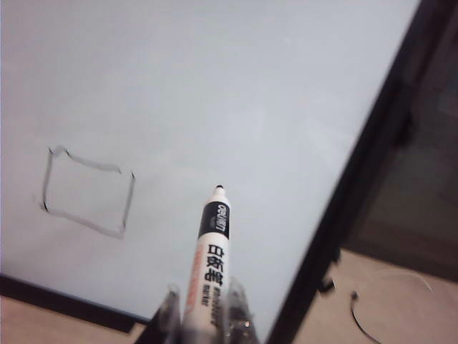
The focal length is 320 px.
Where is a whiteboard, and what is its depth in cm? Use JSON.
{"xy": [215, 87], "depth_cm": 40.0}
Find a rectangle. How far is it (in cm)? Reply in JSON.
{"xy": [87, 191], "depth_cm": 48.4}
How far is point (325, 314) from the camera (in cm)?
163.4
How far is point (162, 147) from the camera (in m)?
0.439
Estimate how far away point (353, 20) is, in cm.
35.3
